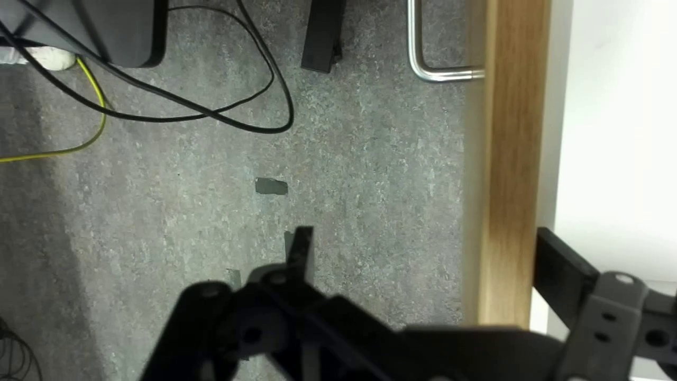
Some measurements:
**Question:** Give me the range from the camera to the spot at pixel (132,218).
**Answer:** ~129 cm

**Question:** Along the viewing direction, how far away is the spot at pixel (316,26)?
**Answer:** ~91 cm

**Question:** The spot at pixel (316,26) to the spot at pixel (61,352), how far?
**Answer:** ~161 cm

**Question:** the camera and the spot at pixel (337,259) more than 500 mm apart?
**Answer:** yes

